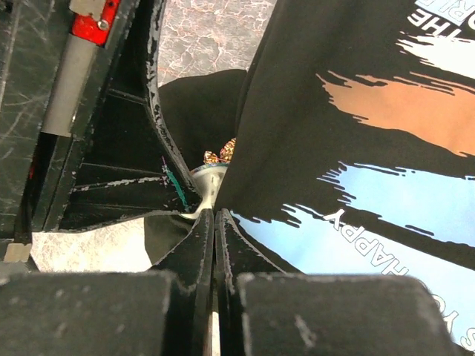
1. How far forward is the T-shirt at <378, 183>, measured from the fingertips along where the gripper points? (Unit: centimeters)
3.9 cm.
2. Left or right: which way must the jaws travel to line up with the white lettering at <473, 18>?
Right.
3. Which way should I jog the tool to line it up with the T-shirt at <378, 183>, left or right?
Right.
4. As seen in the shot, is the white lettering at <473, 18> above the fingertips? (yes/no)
Yes.
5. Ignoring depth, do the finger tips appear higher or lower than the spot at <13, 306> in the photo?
Higher.
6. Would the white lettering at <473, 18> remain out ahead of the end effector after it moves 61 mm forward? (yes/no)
Yes.
